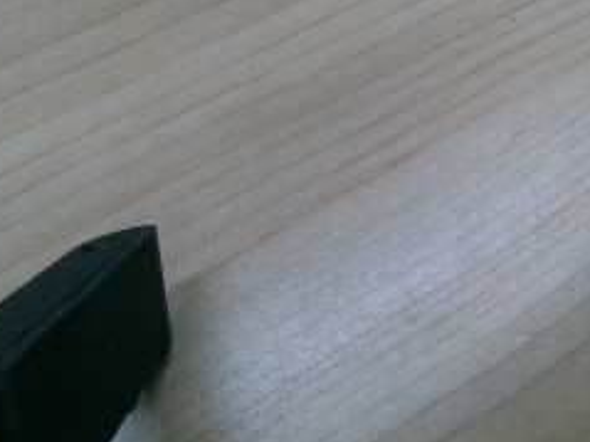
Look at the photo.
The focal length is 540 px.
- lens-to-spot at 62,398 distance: 0.068m.
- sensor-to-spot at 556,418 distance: 0.095m.
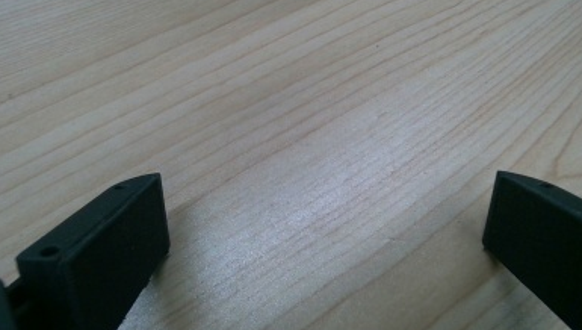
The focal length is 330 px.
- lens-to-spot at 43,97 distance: 0.131m.
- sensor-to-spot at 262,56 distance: 0.141m.
